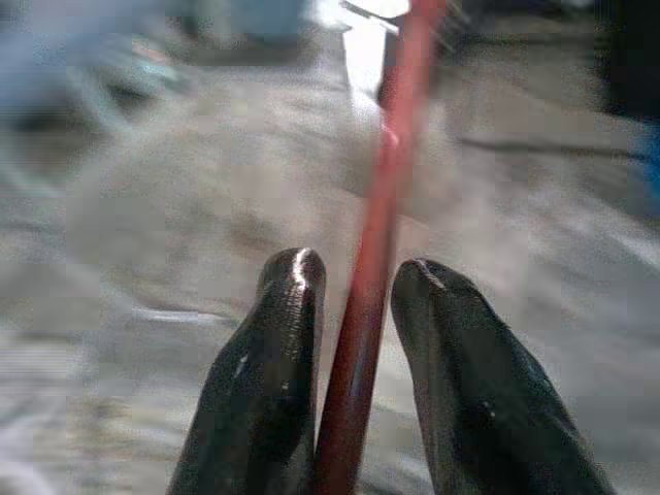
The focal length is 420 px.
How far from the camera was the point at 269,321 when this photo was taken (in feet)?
0.221

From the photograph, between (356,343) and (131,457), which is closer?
(356,343)

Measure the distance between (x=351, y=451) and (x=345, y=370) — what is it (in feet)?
0.053

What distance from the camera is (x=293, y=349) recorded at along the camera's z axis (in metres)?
0.063

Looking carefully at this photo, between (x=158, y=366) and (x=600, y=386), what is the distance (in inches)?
37.19

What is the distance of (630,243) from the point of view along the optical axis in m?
1.037

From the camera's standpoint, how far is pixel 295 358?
2.45 inches

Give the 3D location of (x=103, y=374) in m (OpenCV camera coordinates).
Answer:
(-0.531, 0.299, 0.956)

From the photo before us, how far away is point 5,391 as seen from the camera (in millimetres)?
952

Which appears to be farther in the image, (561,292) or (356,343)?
(561,292)

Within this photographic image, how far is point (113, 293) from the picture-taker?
2.889 feet

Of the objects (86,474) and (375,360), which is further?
(86,474)

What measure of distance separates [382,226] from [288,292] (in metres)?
0.040

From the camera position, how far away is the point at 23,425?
0.901 meters

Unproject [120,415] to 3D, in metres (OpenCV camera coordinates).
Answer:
(-0.463, 0.367, 0.897)

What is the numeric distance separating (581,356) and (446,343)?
97.3cm

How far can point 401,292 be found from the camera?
0.094 meters
